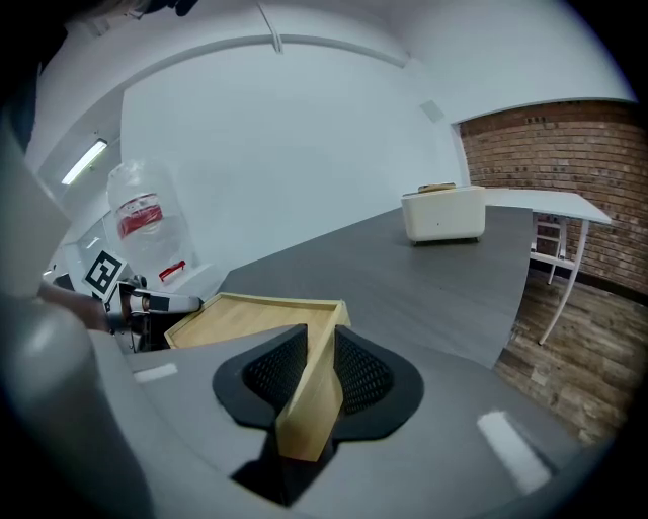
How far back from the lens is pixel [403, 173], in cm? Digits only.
95.3
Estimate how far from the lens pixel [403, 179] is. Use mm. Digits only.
962
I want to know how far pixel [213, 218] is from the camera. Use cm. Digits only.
61.0
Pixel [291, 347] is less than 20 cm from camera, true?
Yes
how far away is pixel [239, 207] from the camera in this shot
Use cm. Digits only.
64.7
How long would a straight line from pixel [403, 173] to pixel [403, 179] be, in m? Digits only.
0.046
